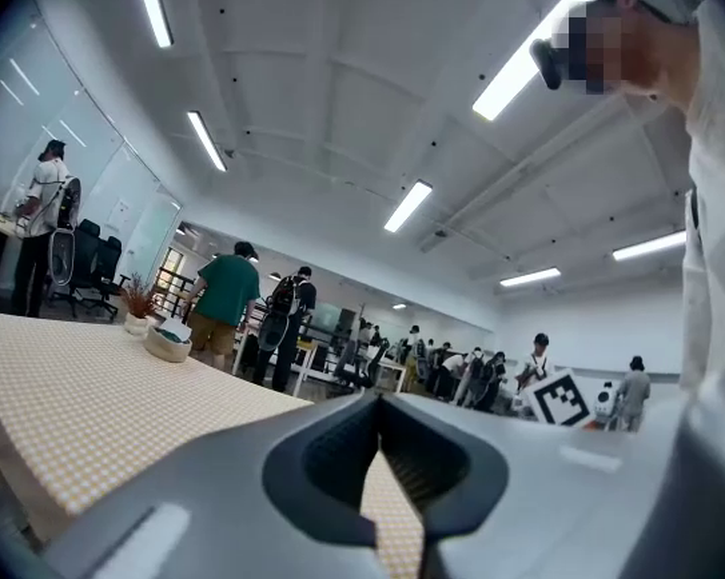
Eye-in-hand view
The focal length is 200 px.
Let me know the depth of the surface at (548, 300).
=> 3.558 metres
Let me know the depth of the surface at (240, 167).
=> 3.373 metres
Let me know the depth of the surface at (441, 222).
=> 3.517 metres
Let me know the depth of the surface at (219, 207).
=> 3.635 metres
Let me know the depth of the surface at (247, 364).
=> 2.828 metres
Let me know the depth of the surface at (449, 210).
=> 3.159 metres
